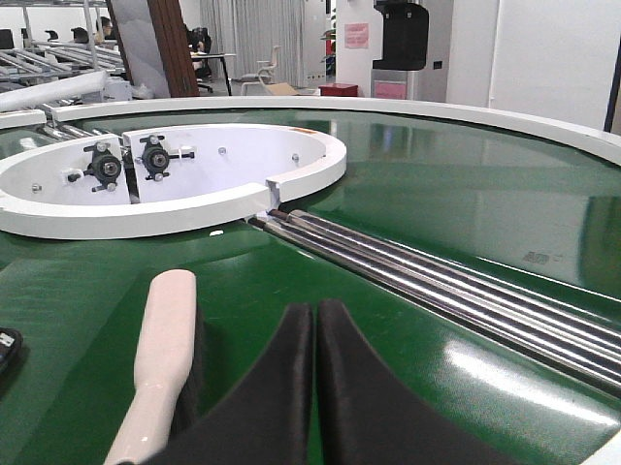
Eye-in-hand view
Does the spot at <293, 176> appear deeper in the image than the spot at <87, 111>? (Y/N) N
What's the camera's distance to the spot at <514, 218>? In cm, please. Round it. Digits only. 66
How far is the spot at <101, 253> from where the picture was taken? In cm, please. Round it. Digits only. 58
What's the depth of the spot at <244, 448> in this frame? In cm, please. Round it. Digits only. 6
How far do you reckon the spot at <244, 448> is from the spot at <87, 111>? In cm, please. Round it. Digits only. 162
